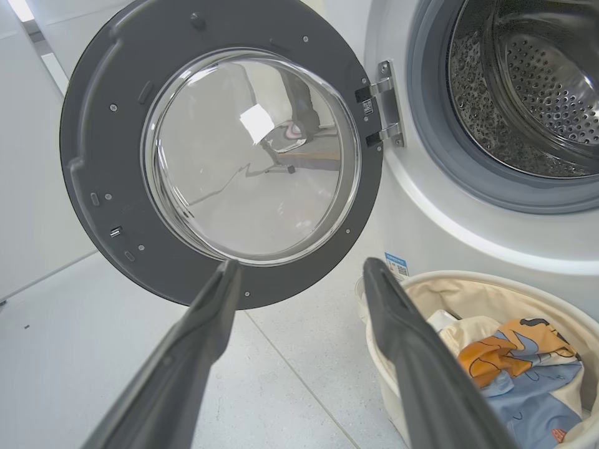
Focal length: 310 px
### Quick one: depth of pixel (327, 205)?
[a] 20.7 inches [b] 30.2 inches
[a]

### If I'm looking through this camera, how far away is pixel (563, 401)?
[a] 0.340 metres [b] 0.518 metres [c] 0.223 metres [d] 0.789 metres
[a]

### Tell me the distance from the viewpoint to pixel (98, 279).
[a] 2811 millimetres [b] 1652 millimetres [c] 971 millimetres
[b]

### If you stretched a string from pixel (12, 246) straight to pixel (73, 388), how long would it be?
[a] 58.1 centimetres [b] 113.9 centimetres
[b]

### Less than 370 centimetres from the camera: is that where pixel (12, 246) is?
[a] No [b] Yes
[b]

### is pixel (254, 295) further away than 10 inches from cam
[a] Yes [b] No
[a]

